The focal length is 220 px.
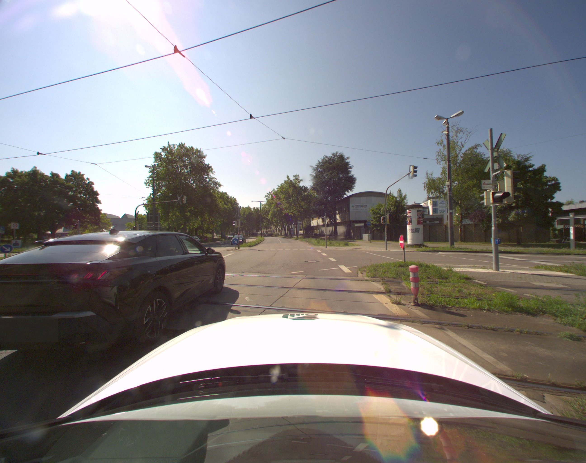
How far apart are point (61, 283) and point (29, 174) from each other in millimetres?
50299

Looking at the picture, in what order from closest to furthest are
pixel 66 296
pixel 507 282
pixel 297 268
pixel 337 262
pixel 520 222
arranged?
pixel 66 296 < pixel 507 282 < pixel 297 268 < pixel 337 262 < pixel 520 222

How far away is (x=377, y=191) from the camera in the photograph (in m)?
45.3

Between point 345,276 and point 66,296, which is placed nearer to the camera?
point 66,296

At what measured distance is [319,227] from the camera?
7476cm

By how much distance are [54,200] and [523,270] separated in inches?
2089

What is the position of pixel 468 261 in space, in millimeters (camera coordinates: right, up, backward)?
(8054, -1461, -10283)

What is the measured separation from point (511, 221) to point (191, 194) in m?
41.5

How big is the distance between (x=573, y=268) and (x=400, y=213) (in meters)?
26.0

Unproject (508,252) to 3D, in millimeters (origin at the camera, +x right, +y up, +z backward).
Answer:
(14605, -1527, -15171)

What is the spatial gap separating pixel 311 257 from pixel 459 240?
981 inches

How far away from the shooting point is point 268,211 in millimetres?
76264

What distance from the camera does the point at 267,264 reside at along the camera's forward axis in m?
10.4

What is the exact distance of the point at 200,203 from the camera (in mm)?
37862

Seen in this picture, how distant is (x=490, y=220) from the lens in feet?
74.7

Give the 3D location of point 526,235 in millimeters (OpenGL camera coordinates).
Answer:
(24781, -535, -23723)

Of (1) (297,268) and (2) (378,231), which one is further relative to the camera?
(2) (378,231)

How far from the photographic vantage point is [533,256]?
12.8 meters

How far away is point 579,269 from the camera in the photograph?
740 cm

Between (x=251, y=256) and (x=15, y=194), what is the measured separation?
1729 inches

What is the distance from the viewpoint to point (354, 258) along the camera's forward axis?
12197 mm

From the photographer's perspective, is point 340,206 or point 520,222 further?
point 340,206

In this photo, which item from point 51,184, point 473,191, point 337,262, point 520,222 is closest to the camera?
point 337,262
